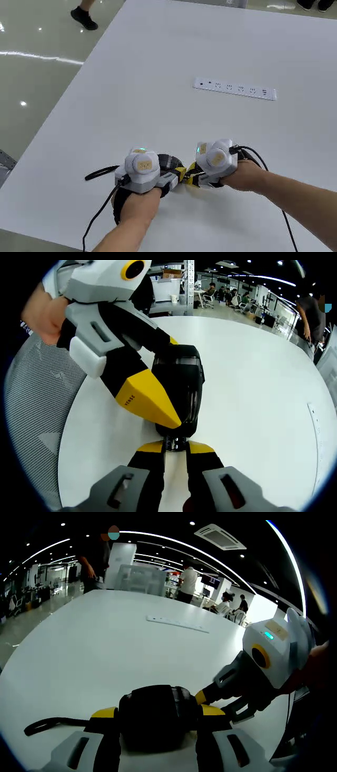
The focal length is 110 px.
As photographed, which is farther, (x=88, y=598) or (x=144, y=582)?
(x=144, y=582)

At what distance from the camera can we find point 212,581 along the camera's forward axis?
3.266 metres

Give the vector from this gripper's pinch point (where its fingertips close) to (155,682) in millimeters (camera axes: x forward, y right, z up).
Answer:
(84, -17, 3)

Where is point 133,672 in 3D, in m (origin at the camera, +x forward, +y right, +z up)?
(0.204, -0.055, -0.038)

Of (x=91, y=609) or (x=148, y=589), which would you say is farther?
(x=148, y=589)

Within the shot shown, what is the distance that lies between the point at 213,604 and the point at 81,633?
13.867ft

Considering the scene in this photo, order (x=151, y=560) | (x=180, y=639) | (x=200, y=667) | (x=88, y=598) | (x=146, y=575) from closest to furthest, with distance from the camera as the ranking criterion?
(x=200, y=667) < (x=180, y=639) < (x=88, y=598) < (x=146, y=575) < (x=151, y=560)

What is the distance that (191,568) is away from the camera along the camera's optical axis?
2.158 meters

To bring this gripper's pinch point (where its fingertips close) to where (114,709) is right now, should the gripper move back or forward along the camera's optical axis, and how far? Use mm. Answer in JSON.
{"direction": "back", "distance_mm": 30}

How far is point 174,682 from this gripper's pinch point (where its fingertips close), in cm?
10.0

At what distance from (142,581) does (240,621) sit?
337.0 centimetres

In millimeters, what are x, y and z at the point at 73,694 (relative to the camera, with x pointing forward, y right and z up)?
(129, -143, -67)

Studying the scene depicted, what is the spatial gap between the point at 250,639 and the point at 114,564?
5.891 m

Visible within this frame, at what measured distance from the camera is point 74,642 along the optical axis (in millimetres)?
212

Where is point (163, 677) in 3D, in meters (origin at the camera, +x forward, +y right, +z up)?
(0.216, 0.002, -0.048)

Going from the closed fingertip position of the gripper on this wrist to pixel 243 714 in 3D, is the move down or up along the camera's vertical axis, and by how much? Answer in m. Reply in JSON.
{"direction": "down", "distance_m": 0.022}

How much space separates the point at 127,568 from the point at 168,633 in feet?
2.916

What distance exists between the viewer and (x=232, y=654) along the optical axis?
1.316 feet

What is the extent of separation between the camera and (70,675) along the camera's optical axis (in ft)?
0.494

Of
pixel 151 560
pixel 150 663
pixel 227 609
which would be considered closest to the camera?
pixel 150 663

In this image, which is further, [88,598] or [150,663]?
[88,598]

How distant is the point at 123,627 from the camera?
1.051 feet

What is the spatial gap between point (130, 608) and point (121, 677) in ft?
1.247

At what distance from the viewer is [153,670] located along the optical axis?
223 mm

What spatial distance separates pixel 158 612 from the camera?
1.700 feet

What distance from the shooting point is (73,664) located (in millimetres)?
169

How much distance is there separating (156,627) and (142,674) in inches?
8.55
